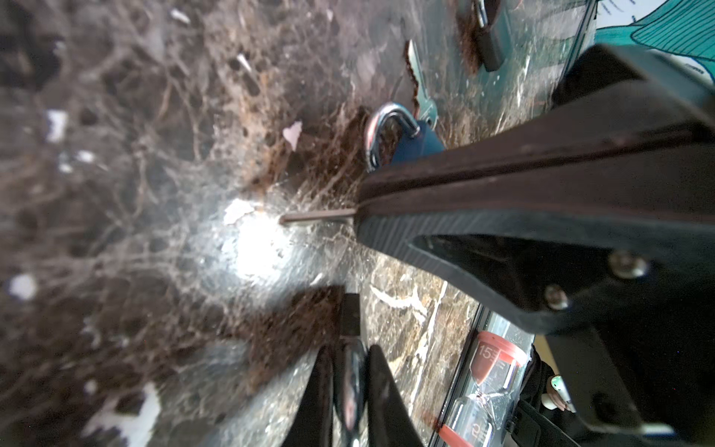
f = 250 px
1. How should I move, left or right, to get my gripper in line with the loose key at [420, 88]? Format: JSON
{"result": "right"}
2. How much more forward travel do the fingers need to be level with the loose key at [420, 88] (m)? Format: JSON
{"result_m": 0.072}
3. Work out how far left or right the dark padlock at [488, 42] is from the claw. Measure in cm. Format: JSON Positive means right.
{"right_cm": 8.3}
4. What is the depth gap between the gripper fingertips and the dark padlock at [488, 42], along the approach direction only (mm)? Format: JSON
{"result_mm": 111}
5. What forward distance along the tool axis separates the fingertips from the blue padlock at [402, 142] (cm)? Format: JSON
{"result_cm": 5.5}
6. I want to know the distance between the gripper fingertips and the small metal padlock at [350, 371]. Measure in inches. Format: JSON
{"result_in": 0.7}
